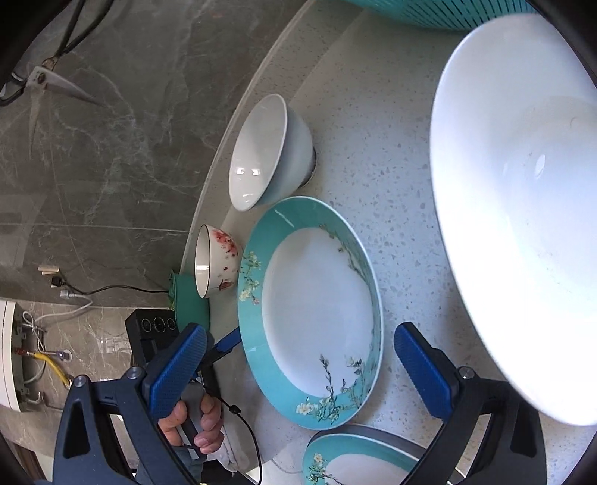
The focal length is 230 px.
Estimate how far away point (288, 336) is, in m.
0.251
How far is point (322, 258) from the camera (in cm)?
21.4
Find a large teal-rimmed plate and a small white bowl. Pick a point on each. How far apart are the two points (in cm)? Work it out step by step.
Large teal-rimmed plate: pixel (312, 315), depth ≈ 22.3 cm
Small white bowl: pixel (216, 251), depth ≈ 31.5 cm
Offset in the image plane ≈ 14.8 cm
Depth offset = 31.5 - 22.3 = 9.2 cm
Total distance = √(offset in the image plane² + depth offset²) = √(14.8² + 9.2²) = 17.4 cm
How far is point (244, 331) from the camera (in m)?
0.281
